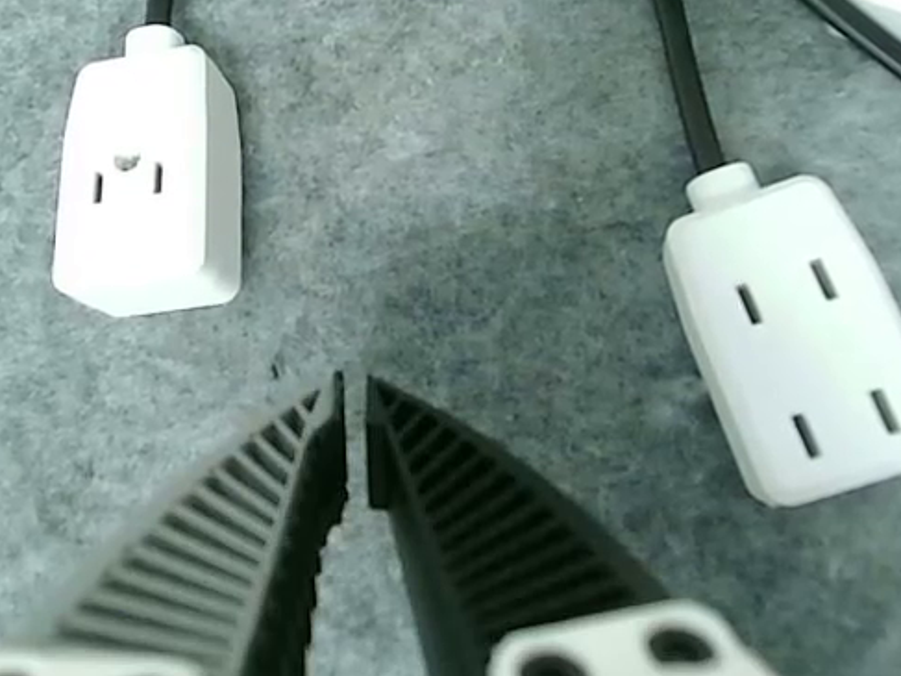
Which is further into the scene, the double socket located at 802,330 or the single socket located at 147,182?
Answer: the single socket
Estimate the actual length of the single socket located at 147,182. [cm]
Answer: 5.8 centimetres
